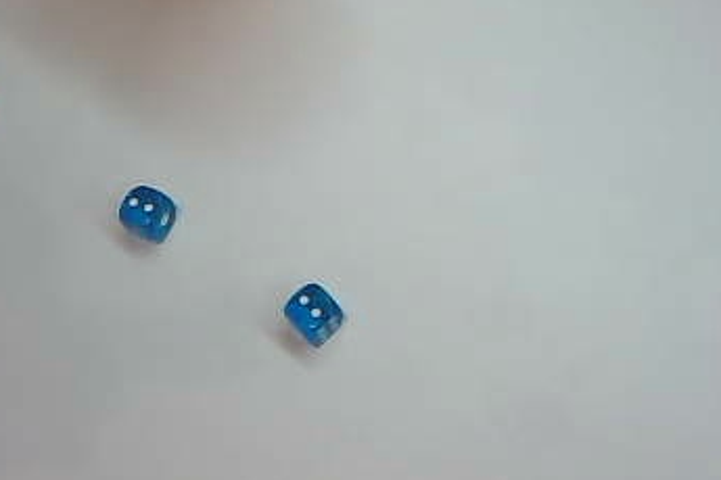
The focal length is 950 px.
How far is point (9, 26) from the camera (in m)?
0.312
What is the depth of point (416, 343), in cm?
24.6
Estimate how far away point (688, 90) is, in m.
0.274
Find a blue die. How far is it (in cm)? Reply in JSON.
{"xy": [314, 314], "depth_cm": 24.1}
